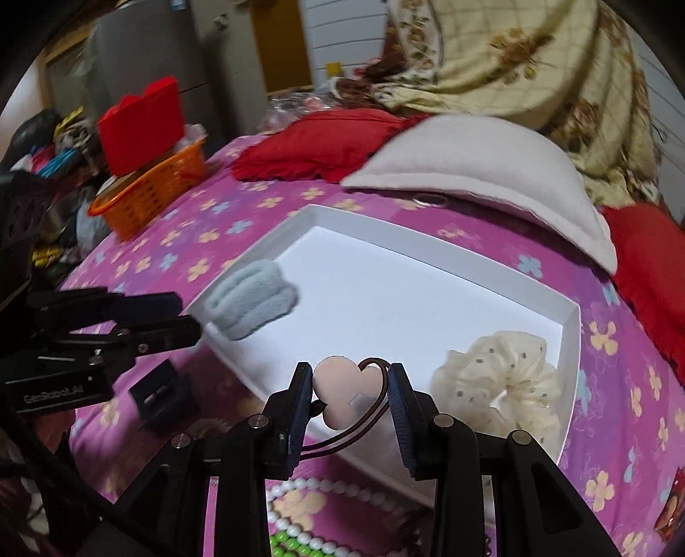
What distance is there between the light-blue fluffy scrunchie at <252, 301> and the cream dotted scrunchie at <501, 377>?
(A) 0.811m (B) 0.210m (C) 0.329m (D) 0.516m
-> B
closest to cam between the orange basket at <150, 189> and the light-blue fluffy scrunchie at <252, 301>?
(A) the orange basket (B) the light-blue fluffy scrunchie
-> B
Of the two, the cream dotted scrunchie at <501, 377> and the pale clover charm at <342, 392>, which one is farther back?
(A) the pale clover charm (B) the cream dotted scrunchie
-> B
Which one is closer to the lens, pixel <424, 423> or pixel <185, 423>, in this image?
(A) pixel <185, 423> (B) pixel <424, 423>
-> B
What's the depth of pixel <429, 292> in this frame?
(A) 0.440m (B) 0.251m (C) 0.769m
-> B
